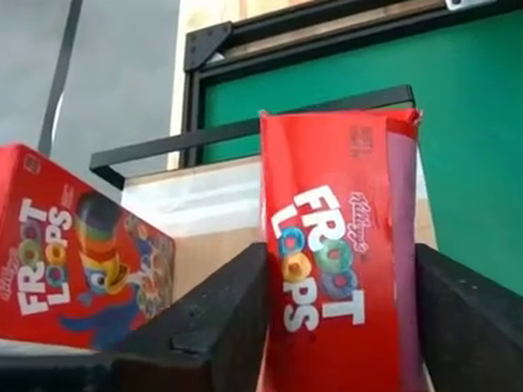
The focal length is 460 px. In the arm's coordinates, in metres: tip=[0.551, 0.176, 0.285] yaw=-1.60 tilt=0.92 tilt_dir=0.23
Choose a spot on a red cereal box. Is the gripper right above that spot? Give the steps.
Red cereal box: pixel (345, 276)
Where the gripper would land: (339, 262)
Gap right in the image ≈ 0.004 m
Gap up in the image ≈ -0.008 m
Image right, in the arm's axes = (cos(yaw), sin(yaw)) = (cos(-1.60), sin(-1.60)) = (-0.029, -1.000)
Image up, in the arm's axes = (-sin(yaw), cos(yaw)) = (1.000, -0.029)
Move = gap right × image right + gap up × image up = 0.004 × (-0.029, -1.000) + (-0.008) × (1.000, -0.029) = (-0.008, -0.004) m
Target = tip + move = (0.551, 0.176) + (-0.008, -0.004) = (0.543, 0.172) m
Length of the move = √((-0.008)² + (-0.004)²) = 0.009 m
Lined up (within 0.02 m)? 0.009 < 0.02, so yes
